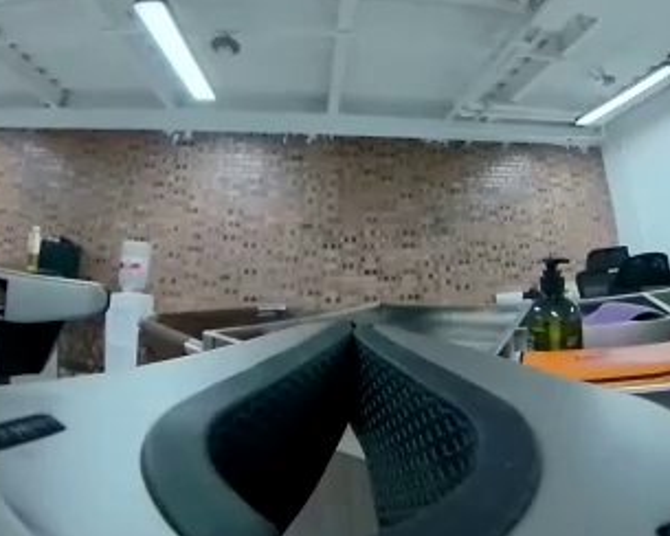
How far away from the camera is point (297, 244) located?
3828 mm

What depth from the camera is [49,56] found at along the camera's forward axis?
262.6 centimetres

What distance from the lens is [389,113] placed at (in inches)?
154.00

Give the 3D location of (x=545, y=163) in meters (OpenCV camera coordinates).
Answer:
(3.081, -1.332, 4.124)

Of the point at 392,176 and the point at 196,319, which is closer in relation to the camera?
the point at 196,319

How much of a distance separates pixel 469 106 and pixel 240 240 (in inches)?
123.52

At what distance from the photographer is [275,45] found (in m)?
2.740

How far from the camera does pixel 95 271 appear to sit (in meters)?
3.645

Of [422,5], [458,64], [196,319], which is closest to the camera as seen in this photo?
[196,319]

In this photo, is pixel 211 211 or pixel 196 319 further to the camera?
pixel 211 211

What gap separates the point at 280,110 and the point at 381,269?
2.378m

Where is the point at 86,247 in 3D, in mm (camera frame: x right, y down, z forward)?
(-3076, -74, 3645)

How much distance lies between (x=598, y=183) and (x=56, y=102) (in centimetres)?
827.1

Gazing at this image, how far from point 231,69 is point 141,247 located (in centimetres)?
225.7

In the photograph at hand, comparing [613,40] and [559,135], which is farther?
[559,135]

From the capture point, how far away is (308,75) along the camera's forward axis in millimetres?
3330

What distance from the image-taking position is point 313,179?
385.8cm

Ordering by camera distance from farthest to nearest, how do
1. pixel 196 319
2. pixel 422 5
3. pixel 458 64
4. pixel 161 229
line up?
pixel 161 229 > pixel 458 64 > pixel 422 5 > pixel 196 319

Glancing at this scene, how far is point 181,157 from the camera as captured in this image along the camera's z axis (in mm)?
3759

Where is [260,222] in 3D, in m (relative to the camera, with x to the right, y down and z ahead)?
(-0.872, -0.501, 3.804)

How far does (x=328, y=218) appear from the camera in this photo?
3.861 metres

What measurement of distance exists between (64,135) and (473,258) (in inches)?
227.75

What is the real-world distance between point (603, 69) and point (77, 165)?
6908mm
